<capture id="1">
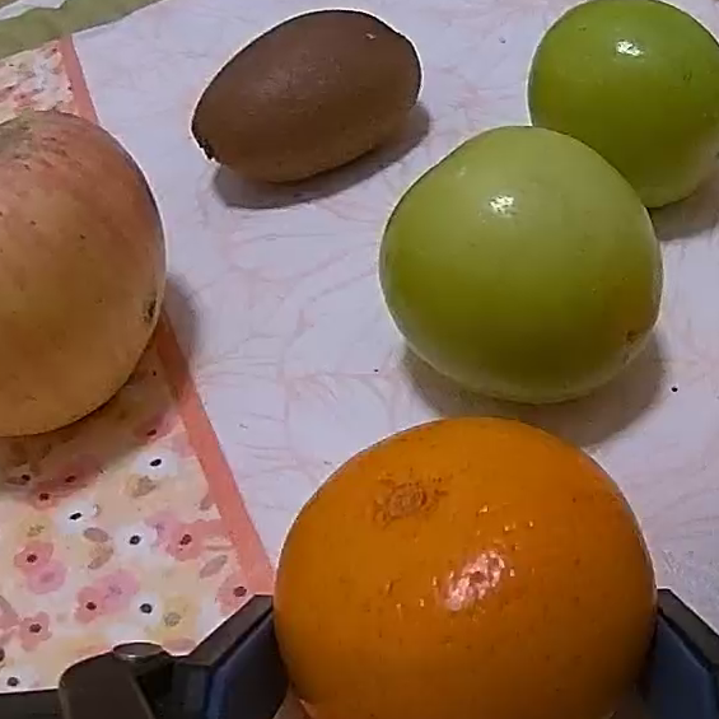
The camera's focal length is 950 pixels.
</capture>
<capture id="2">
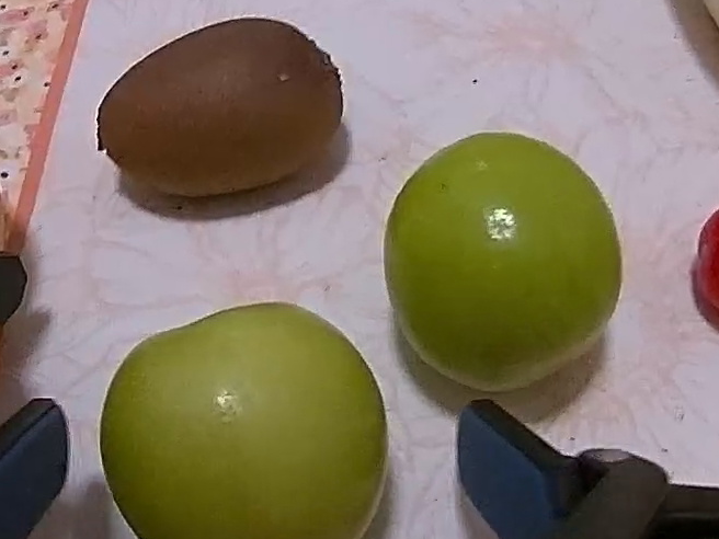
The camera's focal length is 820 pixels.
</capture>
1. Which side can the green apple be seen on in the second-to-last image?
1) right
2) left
1
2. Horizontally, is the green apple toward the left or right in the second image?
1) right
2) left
2
